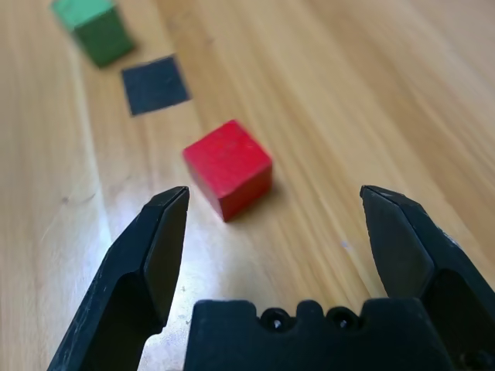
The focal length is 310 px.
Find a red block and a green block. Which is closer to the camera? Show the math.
Red block: at (229, 168), depth ≈ 16.9 cm
Green block: at (94, 28), depth ≈ 23.4 cm
Depths: 16.9 < 23.4
Closer: red block
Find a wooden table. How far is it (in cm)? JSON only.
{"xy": [372, 84], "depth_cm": 24.7}
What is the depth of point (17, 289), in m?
0.178
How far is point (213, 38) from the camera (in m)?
0.271
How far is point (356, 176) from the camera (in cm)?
21.0
